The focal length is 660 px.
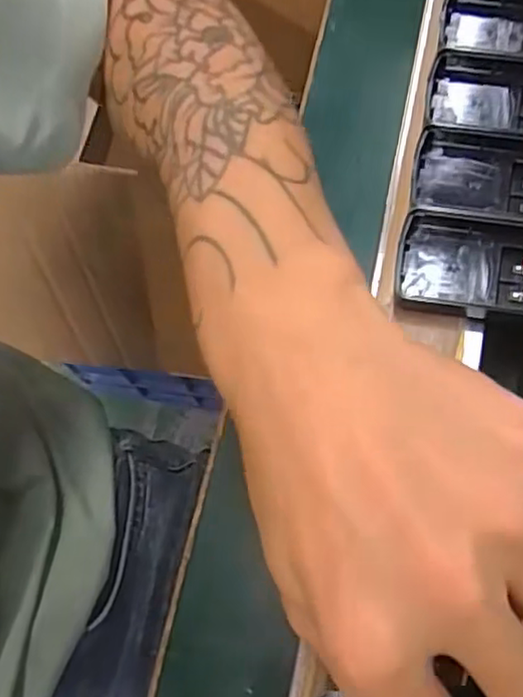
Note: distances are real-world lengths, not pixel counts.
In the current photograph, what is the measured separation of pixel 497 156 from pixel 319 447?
7.34 inches

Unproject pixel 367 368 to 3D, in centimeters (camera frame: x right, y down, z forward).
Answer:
(2.9, 0.6, 17.0)

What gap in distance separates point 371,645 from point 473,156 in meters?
0.221

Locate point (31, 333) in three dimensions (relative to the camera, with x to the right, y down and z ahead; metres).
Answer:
(-0.175, -0.007, 0.563)

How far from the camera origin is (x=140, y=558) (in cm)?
44.1

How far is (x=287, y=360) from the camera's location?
6.87 inches

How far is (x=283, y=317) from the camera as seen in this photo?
0.589 feet

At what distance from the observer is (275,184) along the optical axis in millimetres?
215

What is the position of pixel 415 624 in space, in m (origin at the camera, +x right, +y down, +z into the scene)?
(0.035, 0.063, 0.139)

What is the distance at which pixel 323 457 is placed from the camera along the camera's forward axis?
159mm

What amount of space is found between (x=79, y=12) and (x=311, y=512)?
7.91 inches

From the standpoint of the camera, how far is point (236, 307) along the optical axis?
0.617 ft

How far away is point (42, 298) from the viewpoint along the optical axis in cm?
53.1

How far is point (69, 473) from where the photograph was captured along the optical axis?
418 mm

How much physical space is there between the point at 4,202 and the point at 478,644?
425mm

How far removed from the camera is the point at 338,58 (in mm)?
487
